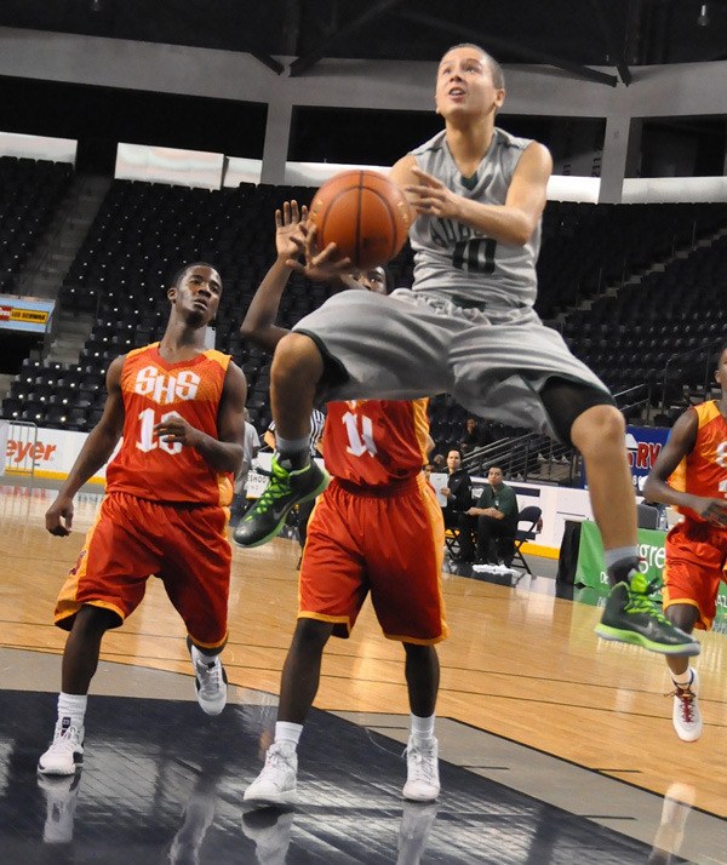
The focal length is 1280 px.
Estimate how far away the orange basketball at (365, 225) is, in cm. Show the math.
Opposite edges: (308, 220), (409, 220)
Physical size ≈ 24.9 cm
Size in pixels = 409 − 308 = 101 px
Depth = focal length × physical size / size in pixels = 1280 × 24.9 / 101 = 315.6 cm
